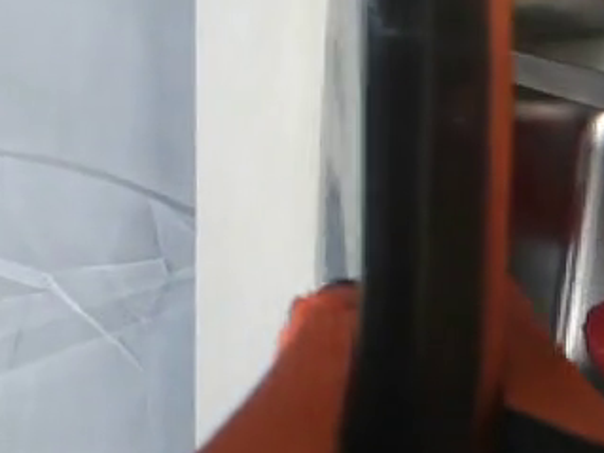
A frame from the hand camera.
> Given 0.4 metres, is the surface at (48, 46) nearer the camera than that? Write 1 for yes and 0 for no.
0
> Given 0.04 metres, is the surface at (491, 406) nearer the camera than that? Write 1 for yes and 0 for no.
0
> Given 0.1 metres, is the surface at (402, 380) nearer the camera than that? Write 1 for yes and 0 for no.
1
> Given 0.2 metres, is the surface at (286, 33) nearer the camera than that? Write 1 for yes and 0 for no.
0
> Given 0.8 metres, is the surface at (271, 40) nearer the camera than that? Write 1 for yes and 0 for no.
1
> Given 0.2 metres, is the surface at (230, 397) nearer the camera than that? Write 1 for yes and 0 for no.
0
